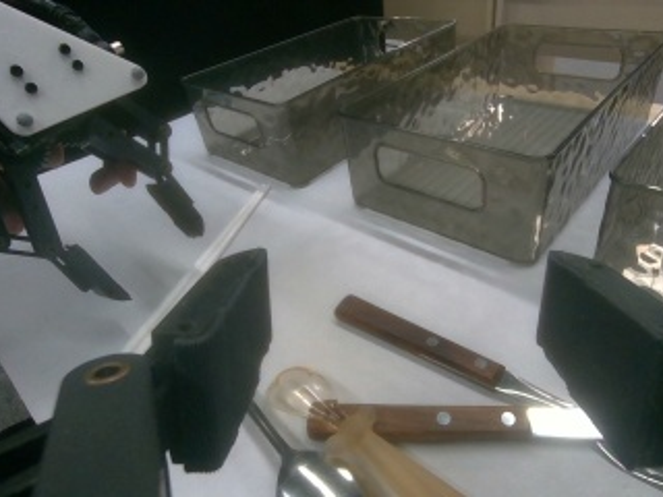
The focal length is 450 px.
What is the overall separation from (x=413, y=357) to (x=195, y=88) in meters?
0.326

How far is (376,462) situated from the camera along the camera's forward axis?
0.589 ft

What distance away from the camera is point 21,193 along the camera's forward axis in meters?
0.236

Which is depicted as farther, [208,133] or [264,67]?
[264,67]

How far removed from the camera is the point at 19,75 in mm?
195

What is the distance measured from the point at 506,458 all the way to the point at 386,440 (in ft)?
0.170

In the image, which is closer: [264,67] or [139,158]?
[139,158]

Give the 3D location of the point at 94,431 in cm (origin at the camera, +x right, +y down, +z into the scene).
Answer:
(-2.9, 2.2, 5.7)

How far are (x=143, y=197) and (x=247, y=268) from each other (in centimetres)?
37.0

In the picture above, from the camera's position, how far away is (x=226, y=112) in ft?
1.350

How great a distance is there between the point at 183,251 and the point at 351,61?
0.372 metres

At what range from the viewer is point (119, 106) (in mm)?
257

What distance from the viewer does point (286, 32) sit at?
3.312 ft

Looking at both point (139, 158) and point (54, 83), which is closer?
point (54, 83)

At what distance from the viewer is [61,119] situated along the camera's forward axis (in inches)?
8.28

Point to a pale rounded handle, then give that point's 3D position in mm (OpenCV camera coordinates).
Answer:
(371,452), at (17, 83, 182)

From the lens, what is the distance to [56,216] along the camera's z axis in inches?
16.55

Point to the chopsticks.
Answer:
(199, 266)

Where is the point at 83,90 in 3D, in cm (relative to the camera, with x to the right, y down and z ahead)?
(-11.1, -7.2, 21.1)
